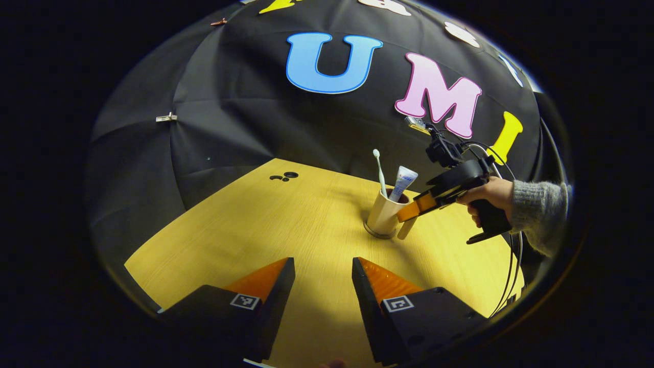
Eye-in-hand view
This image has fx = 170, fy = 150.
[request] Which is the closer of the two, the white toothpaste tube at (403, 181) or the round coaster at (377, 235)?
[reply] white toothpaste tube
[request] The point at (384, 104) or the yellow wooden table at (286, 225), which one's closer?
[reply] yellow wooden table at (286, 225)
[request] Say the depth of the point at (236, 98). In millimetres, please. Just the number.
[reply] 512
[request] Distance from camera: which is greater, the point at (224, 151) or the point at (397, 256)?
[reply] point at (224, 151)
